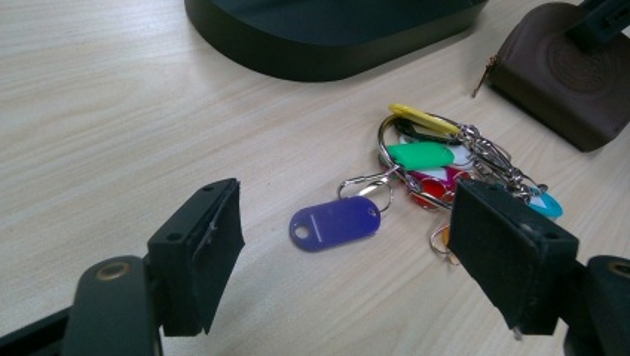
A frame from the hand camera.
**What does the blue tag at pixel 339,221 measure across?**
Approximately 20 millimeters.

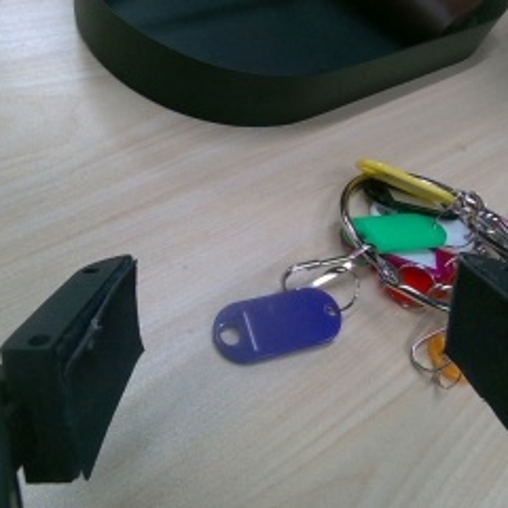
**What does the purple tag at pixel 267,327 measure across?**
Approximately 21 millimeters.

